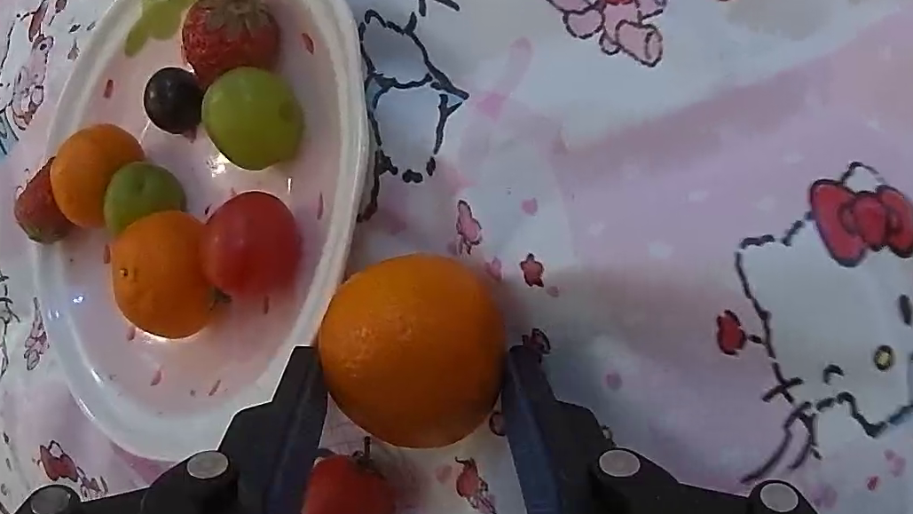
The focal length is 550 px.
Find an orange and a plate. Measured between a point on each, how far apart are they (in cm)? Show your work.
Orange: at (411, 349), depth ≈ 10.7 cm
Plate: at (338, 59), depth ≈ 14.7 cm
Offset in the image plane ≈ 7.4 cm
Depth offset = 14.7 - 10.7 = 4.0 cm
Straight-line distance = √(offset in the image plane² + depth offset²) = √(7.4² + 4.0²) = 8.4 cm
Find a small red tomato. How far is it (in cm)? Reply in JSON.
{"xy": [343, 512], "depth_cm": 12.7}
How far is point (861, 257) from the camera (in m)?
0.077
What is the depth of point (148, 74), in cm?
22.3
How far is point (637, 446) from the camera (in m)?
0.103
